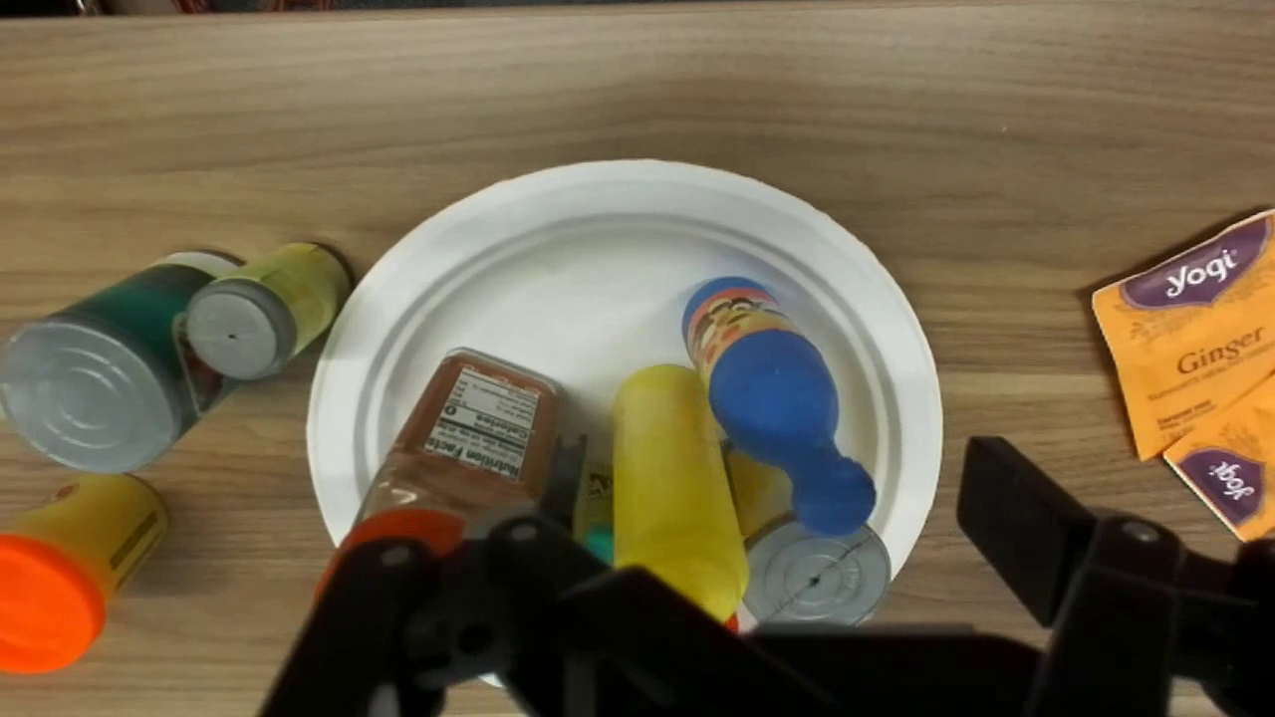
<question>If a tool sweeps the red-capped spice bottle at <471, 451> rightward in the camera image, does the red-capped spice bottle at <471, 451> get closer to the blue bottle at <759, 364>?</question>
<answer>yes</answer>
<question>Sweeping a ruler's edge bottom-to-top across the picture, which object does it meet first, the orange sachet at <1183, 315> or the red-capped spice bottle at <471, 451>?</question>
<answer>the red-capped spice bottle</answer>
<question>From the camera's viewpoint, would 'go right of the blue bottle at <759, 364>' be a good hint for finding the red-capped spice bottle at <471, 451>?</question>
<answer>no</answer>
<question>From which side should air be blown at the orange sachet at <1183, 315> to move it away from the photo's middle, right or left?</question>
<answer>left</answer>
